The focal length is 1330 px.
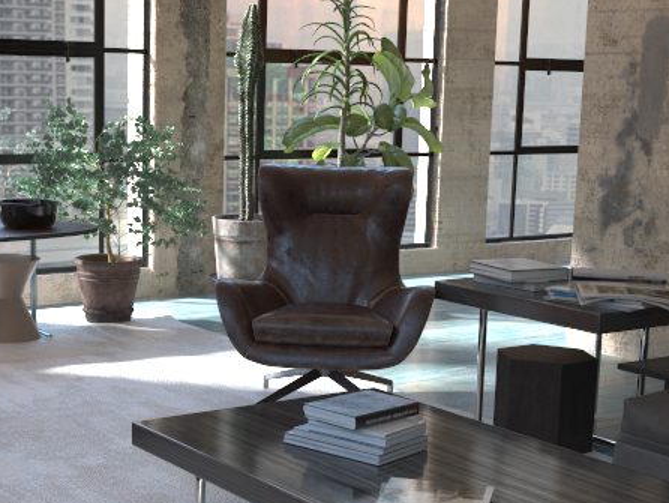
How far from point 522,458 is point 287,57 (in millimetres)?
5194

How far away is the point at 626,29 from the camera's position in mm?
6426

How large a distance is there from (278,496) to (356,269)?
93.7 inches

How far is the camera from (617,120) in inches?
256

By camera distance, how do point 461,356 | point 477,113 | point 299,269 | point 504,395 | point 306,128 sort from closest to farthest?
point 504,395 → point 299,269 → point 461,356 → point 306,128 → point 477,113

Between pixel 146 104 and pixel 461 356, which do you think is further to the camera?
pixel 146 104

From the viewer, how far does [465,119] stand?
927 centimetres

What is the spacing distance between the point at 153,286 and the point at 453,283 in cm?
332

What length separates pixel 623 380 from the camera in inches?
238

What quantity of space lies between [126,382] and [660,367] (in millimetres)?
2277

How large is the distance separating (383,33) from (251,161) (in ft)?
5.42

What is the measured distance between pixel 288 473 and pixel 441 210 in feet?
19.8

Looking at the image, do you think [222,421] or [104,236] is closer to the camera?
[222,421]

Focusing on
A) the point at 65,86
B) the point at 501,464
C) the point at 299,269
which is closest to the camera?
the point at 501,464

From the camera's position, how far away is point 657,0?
6.28 meters

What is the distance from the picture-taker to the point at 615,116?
6497mm

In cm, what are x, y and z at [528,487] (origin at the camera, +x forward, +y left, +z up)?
(330, -48, -58)

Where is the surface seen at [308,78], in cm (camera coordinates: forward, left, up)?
(851, 17, 109)

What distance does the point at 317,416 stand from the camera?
11.7 feet

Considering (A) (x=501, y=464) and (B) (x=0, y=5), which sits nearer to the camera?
(A) (x=501, y=464)

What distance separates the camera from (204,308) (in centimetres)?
754

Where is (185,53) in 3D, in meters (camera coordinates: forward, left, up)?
(7.83, 0.88, 1.16)

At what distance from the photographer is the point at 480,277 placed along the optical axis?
4.97 m
